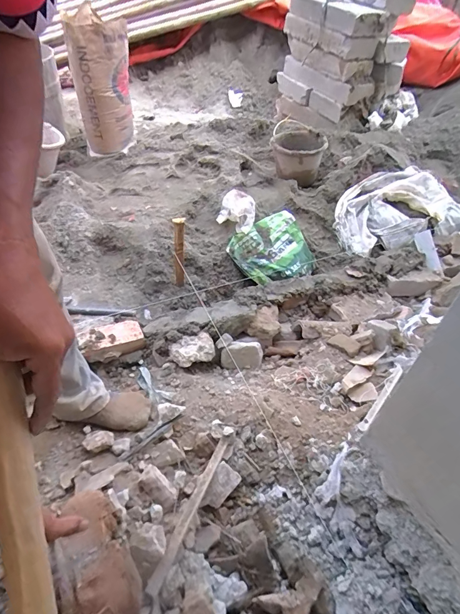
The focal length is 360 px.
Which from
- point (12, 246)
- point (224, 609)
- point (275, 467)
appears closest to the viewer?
point (12, 246)

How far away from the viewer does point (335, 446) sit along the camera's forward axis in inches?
29.35

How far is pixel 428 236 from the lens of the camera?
1.39 meters

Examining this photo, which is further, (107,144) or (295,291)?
(107,144)

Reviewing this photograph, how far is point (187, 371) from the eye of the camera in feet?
3.18

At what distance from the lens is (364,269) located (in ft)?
4.17

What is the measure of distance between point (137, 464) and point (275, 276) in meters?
0.87

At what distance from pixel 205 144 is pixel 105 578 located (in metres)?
1.76

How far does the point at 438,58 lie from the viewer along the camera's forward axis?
2034 mm

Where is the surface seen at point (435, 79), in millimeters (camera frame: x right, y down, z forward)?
(1173, -1301, 2063)

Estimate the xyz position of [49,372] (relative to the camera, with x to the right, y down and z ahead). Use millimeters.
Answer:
(-141, 51, 282)

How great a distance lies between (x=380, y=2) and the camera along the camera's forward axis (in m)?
1.80

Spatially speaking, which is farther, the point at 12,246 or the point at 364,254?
the point at 364,254

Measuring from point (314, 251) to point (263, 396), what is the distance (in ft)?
2.67

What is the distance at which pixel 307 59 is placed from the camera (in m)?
2.06

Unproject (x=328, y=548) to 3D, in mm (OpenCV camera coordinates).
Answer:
(174, 426, 639)

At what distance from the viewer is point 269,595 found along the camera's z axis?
590 mm

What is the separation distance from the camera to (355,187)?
1630 millimetres

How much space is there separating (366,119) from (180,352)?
1.86 m

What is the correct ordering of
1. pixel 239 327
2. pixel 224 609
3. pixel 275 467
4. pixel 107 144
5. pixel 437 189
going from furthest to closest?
pixel 107 144 > pixel 437 189 > pixel 239 327 > pixel 275 467 > pixel 224 609

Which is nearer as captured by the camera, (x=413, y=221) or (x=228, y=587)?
(x=228, y=587)

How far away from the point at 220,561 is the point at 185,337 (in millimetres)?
506

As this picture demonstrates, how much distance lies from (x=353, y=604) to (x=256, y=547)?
16.9 cm
